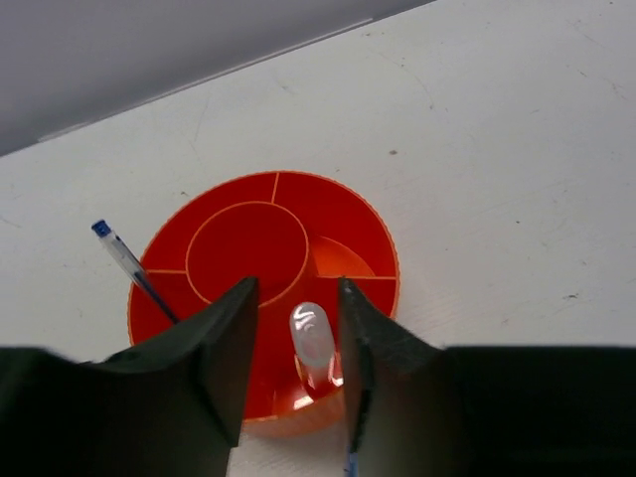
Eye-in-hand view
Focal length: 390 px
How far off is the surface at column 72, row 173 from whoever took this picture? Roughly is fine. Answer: Around 425 mm
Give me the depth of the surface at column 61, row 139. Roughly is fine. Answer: Around 461 mm
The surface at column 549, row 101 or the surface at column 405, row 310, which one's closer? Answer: The surface at column 405, row 310
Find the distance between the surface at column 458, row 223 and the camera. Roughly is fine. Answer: Around 318 mm
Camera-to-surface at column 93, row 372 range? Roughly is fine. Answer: Around 43 mm
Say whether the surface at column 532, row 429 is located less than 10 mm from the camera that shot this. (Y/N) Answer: N
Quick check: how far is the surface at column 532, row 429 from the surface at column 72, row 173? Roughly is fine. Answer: Around 492 mm
